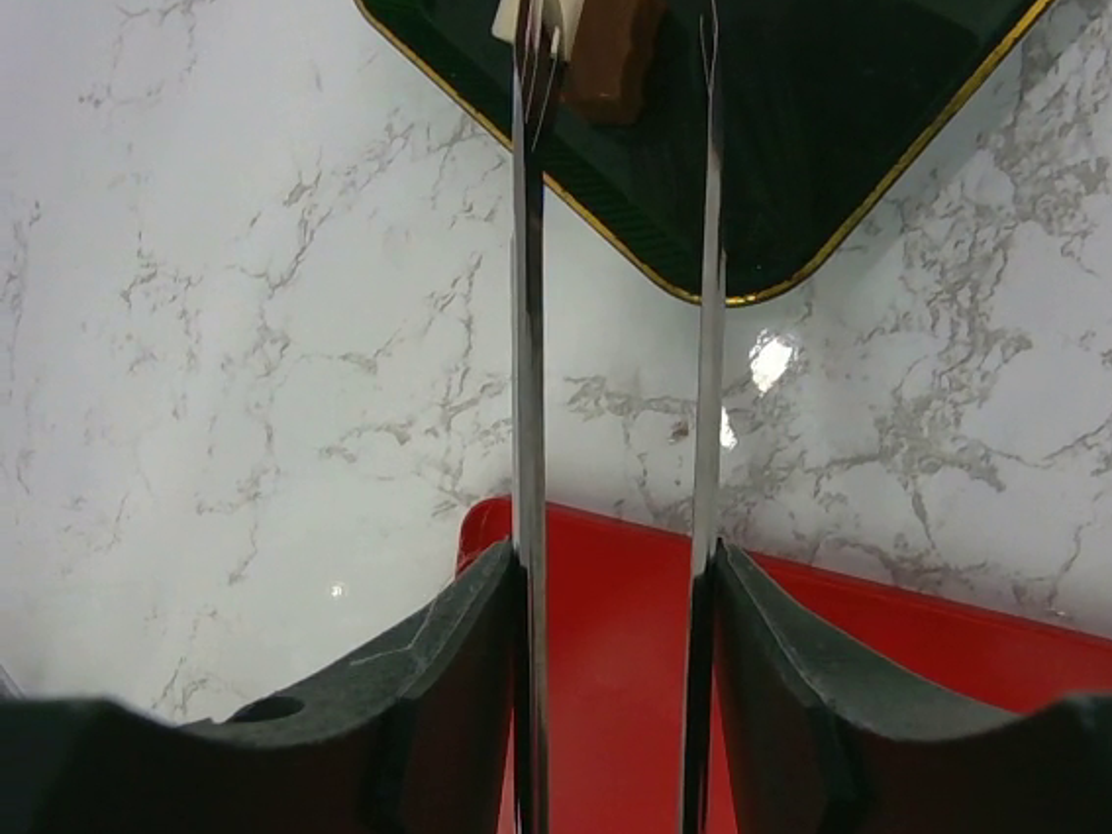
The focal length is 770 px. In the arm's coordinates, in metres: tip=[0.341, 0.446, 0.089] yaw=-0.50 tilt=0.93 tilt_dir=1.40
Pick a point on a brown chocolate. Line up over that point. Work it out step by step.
Brown chocolate: pixel (616, 32)
Going straight down, the gripper lands at: (717, 526)
Offset right in the picture ≈ -0.017 m
Offset up in the picture ≈ 0.129 m
Picture right, in the arm's axes = (cos(yaw), sin(yaw)) = (cos(-0.50), sin(-0.50)) = (0.878, -0.479)
Picture up, in the arm's axes = (-sin(yaw), cos(yaw)) = (0.479, 0.878)
Move = offset right × picture right + offset up × picture up = -0.017 × (0.878, -0.479) + 0.129 × (0.479, 0.878) = (0.047, 0.121) m
Target = tip + move = (0.341, 0.446) + (0.047, 0.121) = (0.388, 0.567) m
Distance to move = √(0.047² + 0.121²) = 0.130 m
Lined up to begin with (within 0.02 m)? 0.130 ≥ 0.02, so no
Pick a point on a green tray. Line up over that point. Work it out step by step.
Green tray: pixel (848, 75)
Going straight down, the gripper lands at: (717, 526)
Offset right in the picture ≈ 0.038 m
Offset up in the picture ≈ 0.116 m
Picture right, in the arm's axes = (cos(yaw), sin(yaw)) = (cos(-0.50), sin(-0.50)) = (0.878, -0.479)
Picture up, in the arm's axes = (-sin(yaw), cos(yaw)) = (0.479, 0.878)
Move = offset right × picture right + offset up × picture up = 0.038 × (0.878, -0.479) + 0.116 × (0.479, 0.878) = (0.089, 0.084) m
Target = tip + move = (0.341, 0.446) + (0.089, 0.084) = (0.430, 0.530) m
Distance to move = √(0.089² + 0.084²) = 0.122 m
Lined up to begin with (within 0.02 m)? 0.122 ≥ 0.02, so no
